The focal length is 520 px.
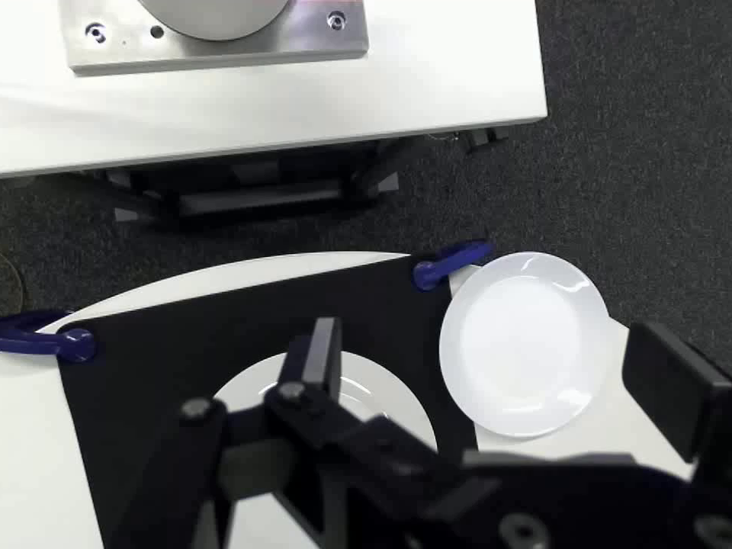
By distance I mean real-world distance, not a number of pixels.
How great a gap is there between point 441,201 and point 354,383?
2.833ft

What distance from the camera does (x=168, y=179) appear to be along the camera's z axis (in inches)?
42.73

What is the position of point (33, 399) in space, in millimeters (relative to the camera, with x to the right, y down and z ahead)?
(-298, 112, 477)

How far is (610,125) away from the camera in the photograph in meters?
1.358

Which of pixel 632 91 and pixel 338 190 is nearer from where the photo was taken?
pixel 338 190

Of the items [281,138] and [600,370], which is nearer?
[281,138]

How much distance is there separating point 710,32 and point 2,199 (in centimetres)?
179.8

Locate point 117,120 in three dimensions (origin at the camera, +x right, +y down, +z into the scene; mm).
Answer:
(-214, -132, 454)

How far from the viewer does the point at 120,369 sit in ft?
1.589

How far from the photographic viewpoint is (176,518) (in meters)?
0.079

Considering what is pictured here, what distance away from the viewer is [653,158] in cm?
138.4

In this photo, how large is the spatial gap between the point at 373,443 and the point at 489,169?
4.231 ft

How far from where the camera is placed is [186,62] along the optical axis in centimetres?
45.1

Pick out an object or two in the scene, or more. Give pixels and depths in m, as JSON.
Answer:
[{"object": "smaller white plate", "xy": [524, 344], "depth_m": 0.543}]

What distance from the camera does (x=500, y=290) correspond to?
0.533 m

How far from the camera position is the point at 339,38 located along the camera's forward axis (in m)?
0.466

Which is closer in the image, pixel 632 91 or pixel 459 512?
pixel 459 512

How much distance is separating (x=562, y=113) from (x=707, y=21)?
500mm
